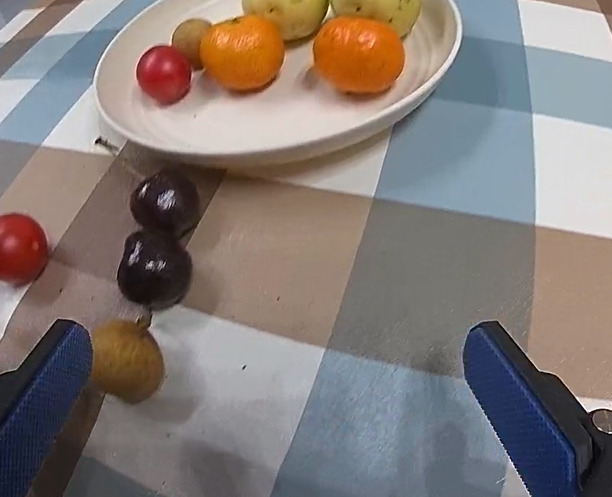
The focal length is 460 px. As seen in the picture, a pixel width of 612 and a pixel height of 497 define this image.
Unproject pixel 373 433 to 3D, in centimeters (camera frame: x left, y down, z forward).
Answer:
(-2.3, 6.2, 14.0)

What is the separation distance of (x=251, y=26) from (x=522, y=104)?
5.94 inches

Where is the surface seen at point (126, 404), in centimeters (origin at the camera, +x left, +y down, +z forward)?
(6.6, 6.0, 15.5)

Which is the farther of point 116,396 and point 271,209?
point 271,209

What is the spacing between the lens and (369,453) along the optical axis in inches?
5.38

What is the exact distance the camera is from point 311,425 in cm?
14.5

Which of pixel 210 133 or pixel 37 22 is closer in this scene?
pixel 210 133

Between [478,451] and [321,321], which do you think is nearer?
[478,451]

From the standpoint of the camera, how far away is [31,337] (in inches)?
6.90

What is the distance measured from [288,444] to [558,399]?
0.091 m

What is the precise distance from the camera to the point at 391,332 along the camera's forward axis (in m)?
0.159

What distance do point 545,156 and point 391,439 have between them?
0.145 meters

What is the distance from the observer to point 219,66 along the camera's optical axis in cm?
22.0

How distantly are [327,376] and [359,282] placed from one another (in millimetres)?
39

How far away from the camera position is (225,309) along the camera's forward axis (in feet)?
0.568

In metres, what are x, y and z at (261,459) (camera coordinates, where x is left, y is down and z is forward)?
(0.014, 0.071, 0.140)

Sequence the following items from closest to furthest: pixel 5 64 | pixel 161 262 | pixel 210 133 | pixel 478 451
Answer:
pixel 478 451
pixel 161 262
pixel 210 133
pixel 5 64

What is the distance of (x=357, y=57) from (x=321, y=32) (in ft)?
0.081

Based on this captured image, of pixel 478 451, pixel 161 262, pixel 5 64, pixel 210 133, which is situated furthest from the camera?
pixel 5 64

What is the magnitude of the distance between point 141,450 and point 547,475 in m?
0.131

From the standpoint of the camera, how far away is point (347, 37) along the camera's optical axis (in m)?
0.198

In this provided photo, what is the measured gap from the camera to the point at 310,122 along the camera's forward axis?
219 mm

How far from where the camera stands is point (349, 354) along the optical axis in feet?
0.515
